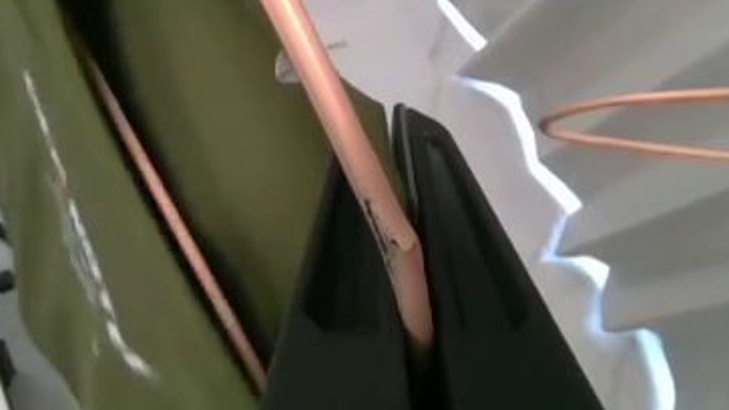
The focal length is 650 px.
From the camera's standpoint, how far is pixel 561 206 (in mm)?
1389

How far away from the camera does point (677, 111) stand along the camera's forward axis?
3.566ft

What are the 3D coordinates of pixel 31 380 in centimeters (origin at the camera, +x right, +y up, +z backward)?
(-47.4, -24.8, -92.3)

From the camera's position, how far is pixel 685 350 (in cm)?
126.5

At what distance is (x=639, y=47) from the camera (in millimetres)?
1108

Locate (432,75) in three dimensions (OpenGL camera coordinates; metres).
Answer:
(0.143, 0.278, -1.374)

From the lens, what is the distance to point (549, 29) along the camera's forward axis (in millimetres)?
1231

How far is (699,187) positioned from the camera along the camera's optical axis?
3.530 feet

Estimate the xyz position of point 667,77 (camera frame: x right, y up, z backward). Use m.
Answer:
(0.497, 0.212, -1.076)

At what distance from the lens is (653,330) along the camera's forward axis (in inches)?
49.74

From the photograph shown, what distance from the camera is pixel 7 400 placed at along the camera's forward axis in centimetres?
69.9

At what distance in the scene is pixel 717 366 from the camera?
3.977ft
